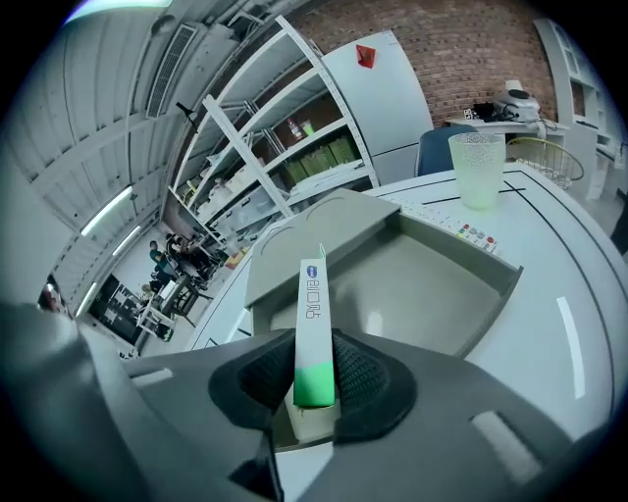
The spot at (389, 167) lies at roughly 99.4 centimetres from the camera.
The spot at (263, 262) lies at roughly 24.2 centimetres from the camera.
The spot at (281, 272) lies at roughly 19.9 centimetres from the camera.
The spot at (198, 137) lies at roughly 116.2 centimetres from the camera.
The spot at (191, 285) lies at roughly 189.1 centimetres from the camera.
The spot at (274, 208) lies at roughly 162.9 centimetres from the camera.
